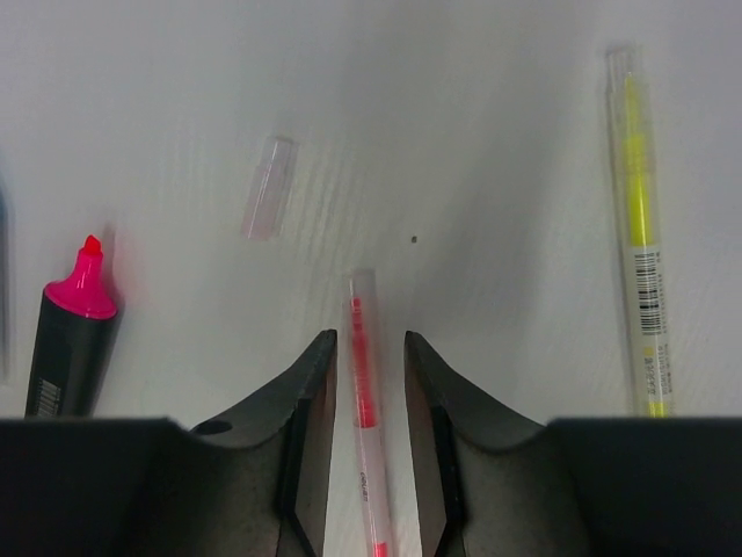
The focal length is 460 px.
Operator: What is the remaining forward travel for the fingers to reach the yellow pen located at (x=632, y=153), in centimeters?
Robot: It's 2.9cm.
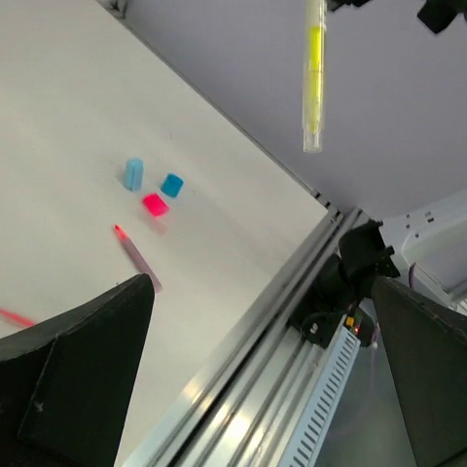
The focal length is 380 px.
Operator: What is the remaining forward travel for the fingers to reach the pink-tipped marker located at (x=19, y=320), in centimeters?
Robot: It's 9.1cm.
